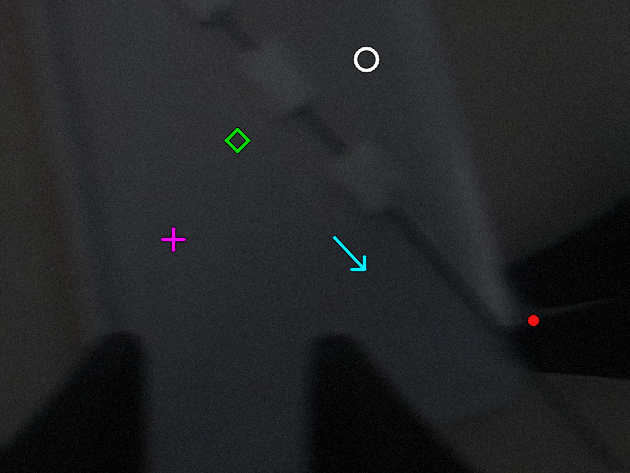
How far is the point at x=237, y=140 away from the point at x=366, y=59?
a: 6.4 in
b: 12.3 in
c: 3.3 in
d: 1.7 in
c: 3.3 in
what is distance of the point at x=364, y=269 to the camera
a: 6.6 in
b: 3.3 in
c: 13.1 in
c: 13.1 in
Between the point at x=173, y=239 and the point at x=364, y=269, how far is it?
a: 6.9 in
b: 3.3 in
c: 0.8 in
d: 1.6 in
b: 3.3 in
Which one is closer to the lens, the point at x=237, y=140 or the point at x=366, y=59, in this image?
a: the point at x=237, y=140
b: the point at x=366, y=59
a: the point at x=237, y=140
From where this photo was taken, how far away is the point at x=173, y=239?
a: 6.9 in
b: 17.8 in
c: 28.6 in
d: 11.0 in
d: 11.0 in
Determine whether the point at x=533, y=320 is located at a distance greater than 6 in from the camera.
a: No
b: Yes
b: Yes
